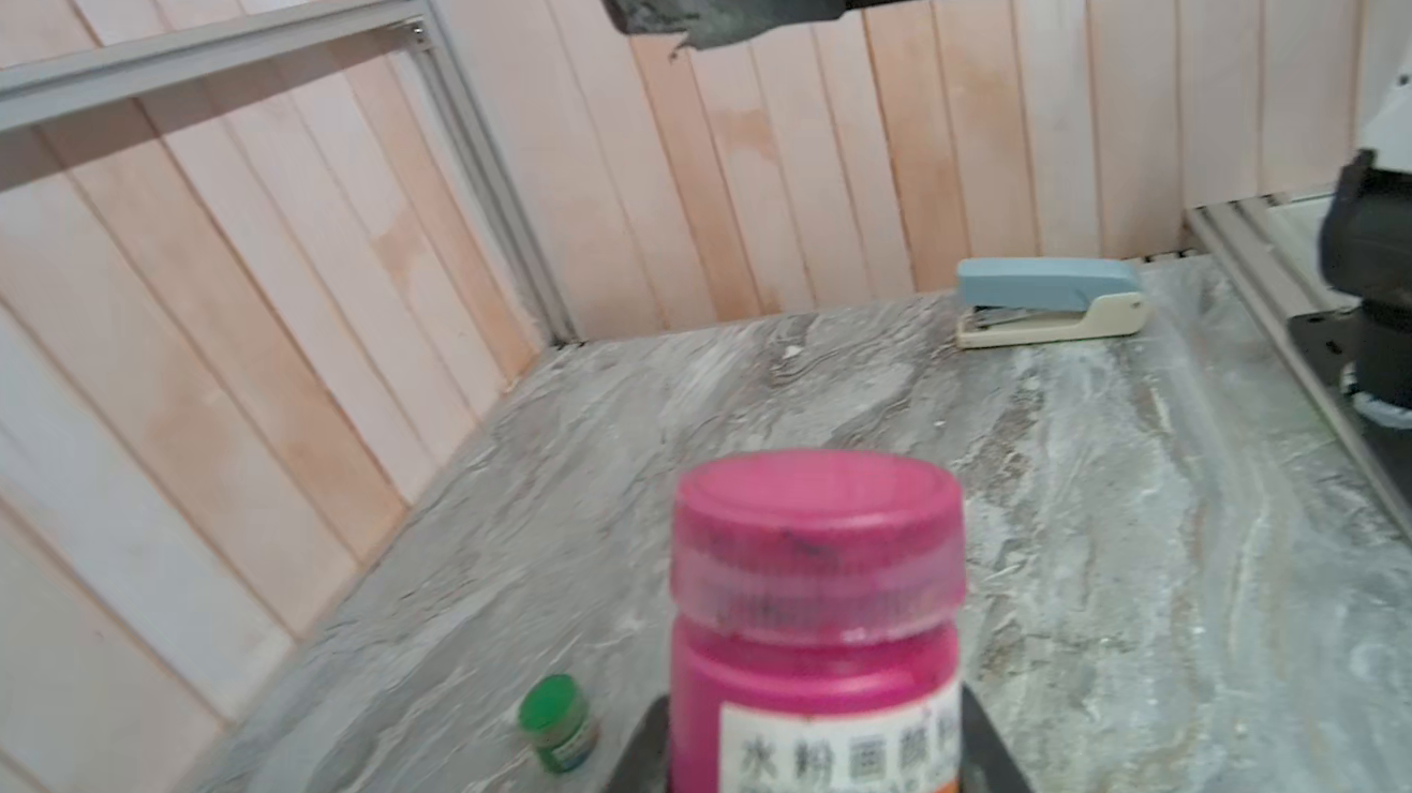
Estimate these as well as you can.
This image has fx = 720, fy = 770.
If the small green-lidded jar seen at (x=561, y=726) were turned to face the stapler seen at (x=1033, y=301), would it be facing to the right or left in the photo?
right
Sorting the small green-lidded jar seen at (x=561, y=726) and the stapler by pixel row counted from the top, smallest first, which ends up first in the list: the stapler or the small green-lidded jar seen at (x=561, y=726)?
the stapler
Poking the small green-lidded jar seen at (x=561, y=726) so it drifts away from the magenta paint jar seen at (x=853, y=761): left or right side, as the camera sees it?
right
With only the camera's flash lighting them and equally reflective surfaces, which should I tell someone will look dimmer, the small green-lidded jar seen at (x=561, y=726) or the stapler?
the stapler
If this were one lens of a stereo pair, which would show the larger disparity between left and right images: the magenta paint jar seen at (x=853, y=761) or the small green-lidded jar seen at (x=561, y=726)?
the magenta paint jar
